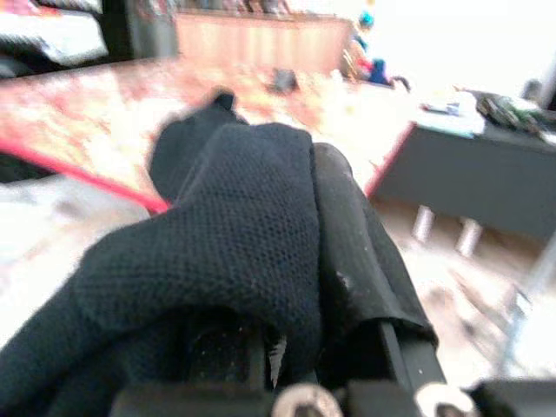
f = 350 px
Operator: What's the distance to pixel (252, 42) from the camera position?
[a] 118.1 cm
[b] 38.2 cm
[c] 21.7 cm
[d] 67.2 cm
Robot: [a]
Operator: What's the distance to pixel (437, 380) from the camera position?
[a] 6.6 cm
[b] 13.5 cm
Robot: [a]
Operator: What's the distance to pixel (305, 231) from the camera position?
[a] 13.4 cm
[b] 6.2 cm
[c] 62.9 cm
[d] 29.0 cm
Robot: [b]
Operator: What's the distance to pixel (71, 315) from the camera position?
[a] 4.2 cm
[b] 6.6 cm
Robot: [b]
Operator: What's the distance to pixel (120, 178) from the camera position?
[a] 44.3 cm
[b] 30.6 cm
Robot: [a]
